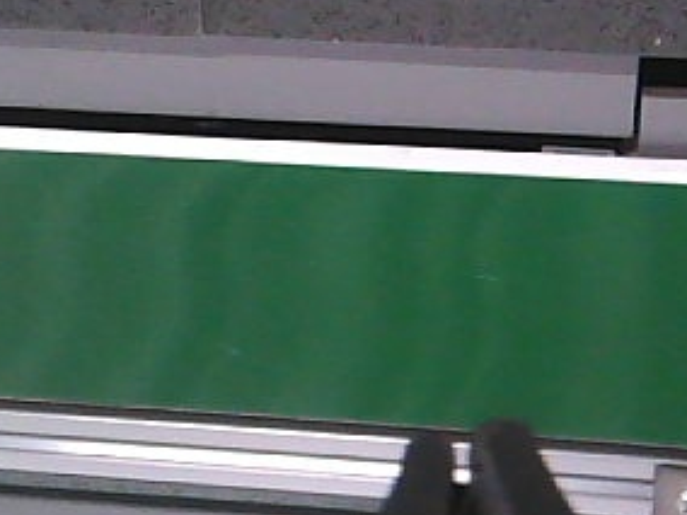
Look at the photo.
What's farther from the viewpoint: the surface at (310, 371) or the surface at (22, 259)?

the surface at (22, 259)

What's the depth to the surface at (497, 453)? Roughly is fine. Write numbers in words.

one hundred six millimetres

What depth would a depth sensor at the camera report for the surface at (656, 117)? Roughly is fine. Write numbers in words.

six hundred three millimetres

Can you tell me whether the surface at (458, 438) or the surface at (49, 6) is closer to the camera?

the surface at (458, 438)

What is the distance between the camera and the surface at (279, 482)? Roughly is fine. Write numbers in words.

three hundred twenty-two millimetres

Distance, the surface at (22, 259) to the surface at (310, 371)? Roughly is fine. Write numbers in words.

one hundred sixteen millimetres

Work out how far the surface at (279, 482) is from the surface at (497, 453). Roughly is fine. Write numbers in words.

two hundred twenty-two millimetres

